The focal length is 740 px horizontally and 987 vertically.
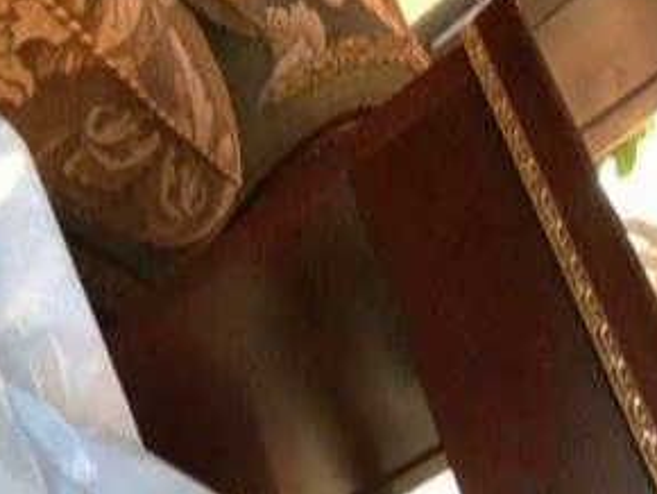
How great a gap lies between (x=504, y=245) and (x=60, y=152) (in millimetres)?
566

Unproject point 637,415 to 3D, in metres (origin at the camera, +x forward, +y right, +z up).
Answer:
(0.564, 0.214, -0.092)

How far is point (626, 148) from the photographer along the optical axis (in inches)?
118.67

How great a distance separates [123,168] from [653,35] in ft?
7.19

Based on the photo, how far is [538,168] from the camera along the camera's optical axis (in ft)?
2.07

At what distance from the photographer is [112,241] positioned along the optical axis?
1.27 meters

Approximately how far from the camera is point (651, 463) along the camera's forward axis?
0.55 m

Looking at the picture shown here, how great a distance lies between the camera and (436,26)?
8.705 feet

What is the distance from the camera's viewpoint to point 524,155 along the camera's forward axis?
25.04 inches

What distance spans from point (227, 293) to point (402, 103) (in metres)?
0.20

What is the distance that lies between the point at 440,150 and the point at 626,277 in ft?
0.53

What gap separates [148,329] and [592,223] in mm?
391

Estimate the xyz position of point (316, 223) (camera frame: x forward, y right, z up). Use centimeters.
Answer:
(68.2, -1.4, 1.5)

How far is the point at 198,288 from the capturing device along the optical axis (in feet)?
2.29

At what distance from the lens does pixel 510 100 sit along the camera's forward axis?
2.132 ft

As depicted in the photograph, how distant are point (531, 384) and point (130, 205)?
66.0cm

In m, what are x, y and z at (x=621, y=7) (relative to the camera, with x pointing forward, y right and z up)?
(2.668, 0.914, 0.562)

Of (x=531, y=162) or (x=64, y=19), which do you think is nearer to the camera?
(x=531, y=162)

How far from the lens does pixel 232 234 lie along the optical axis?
2.331 ft

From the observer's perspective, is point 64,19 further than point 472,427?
Yes
